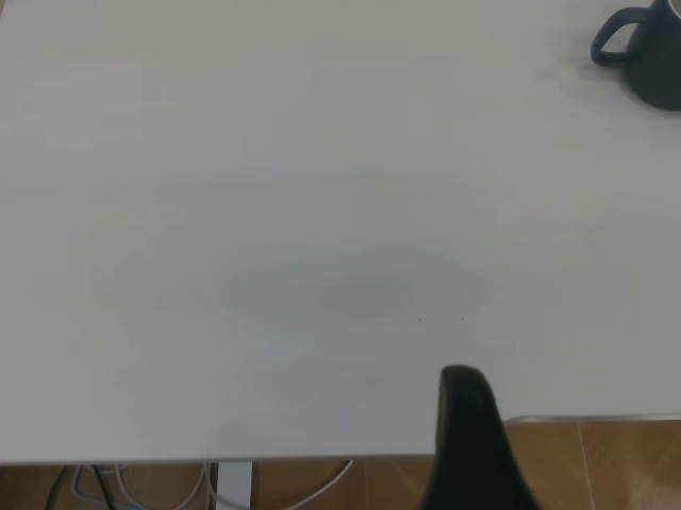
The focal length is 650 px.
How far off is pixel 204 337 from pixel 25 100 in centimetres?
28.9

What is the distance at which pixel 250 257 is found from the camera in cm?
51.6

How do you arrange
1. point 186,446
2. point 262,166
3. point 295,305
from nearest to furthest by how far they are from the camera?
point 186,446 → point 295,305 → point 262,166

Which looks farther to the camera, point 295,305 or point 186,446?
point 295,305

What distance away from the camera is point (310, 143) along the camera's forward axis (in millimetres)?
566

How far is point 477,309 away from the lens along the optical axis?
1.624 ft

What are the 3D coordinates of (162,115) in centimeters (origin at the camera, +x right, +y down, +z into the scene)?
(-16.4, -13.1, 58.0)

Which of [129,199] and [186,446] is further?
[129,199]

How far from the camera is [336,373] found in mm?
473

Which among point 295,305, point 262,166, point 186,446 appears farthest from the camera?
point 262,166

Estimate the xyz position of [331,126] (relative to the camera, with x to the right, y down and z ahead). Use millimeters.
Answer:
(-14, -120, 574)

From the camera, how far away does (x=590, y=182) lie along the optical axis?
0.547m

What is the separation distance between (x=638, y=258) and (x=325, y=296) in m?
0.247

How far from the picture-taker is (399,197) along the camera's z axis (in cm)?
54.1

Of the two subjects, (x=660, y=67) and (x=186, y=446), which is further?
(x=660, y=67)

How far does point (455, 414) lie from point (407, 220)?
0.432 meters

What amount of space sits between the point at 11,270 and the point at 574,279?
436 mm

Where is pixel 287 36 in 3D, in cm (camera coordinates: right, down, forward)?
(-5.7, -21.5, 62.2)

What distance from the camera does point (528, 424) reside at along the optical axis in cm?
50.9

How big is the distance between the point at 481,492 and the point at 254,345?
410mm

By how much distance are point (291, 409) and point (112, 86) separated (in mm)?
342

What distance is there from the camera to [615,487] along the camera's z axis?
533mm

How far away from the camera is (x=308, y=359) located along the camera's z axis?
1.568 ft
